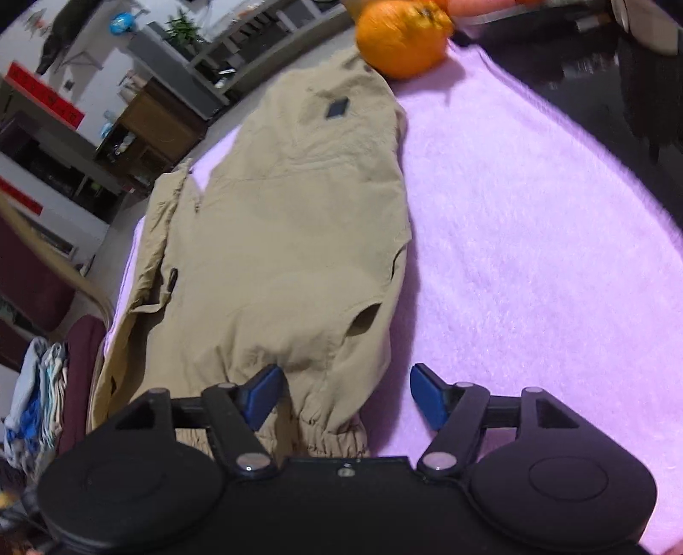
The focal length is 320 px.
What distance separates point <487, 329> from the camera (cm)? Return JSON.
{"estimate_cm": 15.6}
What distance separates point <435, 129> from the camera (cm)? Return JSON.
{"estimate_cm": 23.4}
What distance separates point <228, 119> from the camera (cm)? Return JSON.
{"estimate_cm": 175.9}
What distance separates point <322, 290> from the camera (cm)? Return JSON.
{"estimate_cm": 16.8}
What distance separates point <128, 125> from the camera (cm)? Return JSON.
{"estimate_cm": 156.7}
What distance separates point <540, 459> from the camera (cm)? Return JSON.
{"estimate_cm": 5.1}
